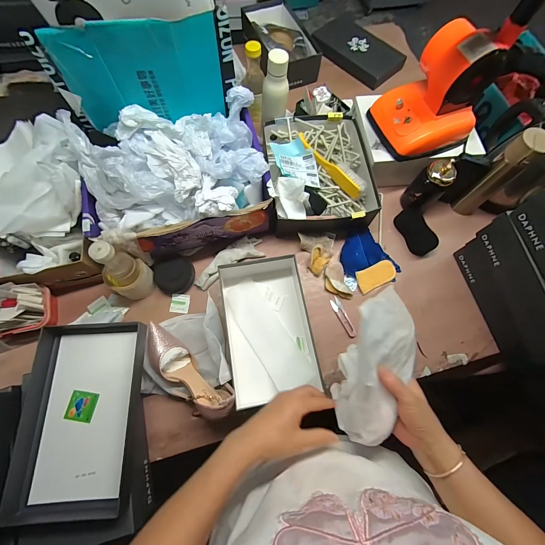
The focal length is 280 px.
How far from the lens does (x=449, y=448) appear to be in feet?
1.18

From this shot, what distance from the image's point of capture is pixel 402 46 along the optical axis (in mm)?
938

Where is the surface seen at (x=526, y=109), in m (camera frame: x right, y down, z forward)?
(0.597, -0.384, 0.646)

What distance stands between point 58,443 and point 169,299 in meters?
0.33

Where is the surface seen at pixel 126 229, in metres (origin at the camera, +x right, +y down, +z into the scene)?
(-0.304, -0.089, 0.572)

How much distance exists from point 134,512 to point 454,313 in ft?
2.56

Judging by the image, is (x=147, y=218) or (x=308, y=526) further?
(x=147, y=218)

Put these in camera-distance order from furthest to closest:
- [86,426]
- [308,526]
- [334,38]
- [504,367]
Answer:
[334,38] → [504,367] → [86,426] → [308,526]

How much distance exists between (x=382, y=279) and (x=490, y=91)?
0.59 m

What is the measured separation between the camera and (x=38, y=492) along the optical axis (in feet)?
1.50

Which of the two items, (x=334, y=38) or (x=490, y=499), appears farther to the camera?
(x=334, y=38)

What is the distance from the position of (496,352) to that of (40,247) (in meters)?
1.04

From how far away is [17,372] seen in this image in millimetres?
625

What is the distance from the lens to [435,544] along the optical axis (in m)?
0.21

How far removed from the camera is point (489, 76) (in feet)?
1.86

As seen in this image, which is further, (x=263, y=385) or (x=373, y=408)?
(x=263, y=385)

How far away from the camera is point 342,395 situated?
0.42 m

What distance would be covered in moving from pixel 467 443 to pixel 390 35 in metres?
1.51

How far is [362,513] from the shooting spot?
10.06 inches

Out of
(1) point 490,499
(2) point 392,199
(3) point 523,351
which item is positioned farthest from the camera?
(2) point 392,199

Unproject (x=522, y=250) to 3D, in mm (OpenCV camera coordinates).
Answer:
(482, -43, 531)

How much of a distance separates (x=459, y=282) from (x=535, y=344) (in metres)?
0.21

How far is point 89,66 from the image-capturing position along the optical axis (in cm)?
53.4
